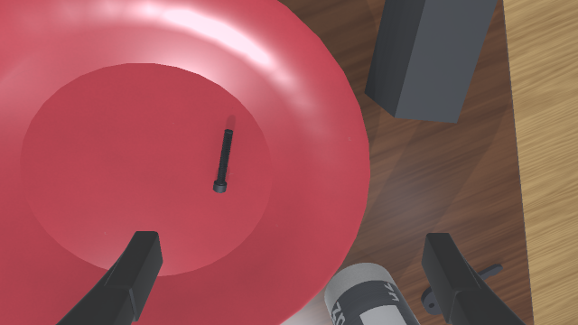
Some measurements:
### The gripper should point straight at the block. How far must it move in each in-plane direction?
0.051 m right, then 0.040 m up

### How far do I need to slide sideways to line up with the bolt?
0.031 m left

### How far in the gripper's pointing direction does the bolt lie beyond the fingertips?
0.074 m

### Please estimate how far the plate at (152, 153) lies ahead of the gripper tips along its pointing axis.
0.072 m

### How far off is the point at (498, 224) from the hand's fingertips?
0.181 m

